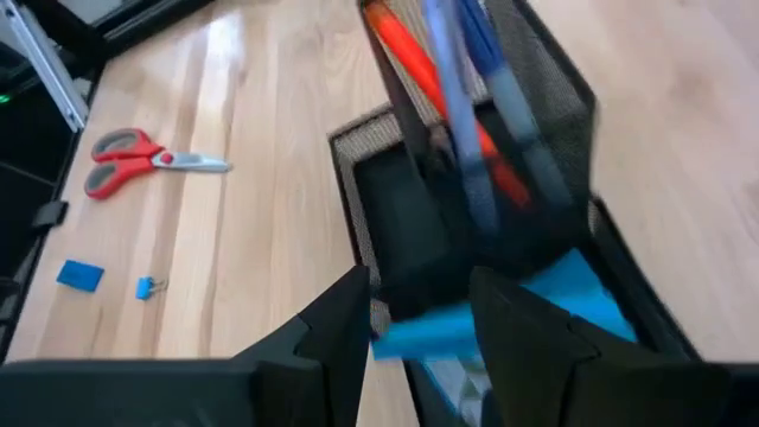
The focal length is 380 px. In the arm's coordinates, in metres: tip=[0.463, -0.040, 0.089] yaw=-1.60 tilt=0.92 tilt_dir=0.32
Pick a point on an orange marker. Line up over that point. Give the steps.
Orange marker: pixel (408, 53)
Spot straight below the gripper: (483, 337)
Offset right in the picture ≈ -0.001 m
Offset up in the picture ≈ 0.094 m
Picture right, in the arm's axes = (cos(yaw), sin(yaw)) = (cos(-1.60), sin(-1.60)) = (-0.029, -1.000)
Picture up, in the arm's axes = (-sin(yaw), cos(yaw)) = (1.000, -0.029)
Move = offset right · picture right + offset up · picture up = -0.001 · (-0.029, -1.000) + 0.094 · (1.000, -0.029) = (0.094, -0.002) m
New position = tip + move = (0.463, -0.040) + (0.094, -0.002) = (0.557, -0.042) m
Distance to move = √(0.094² + (-0.002)²) = 0.094 m
Lined up before moving (within 0.02 m)? 0.094 ≥ 0.02, so no
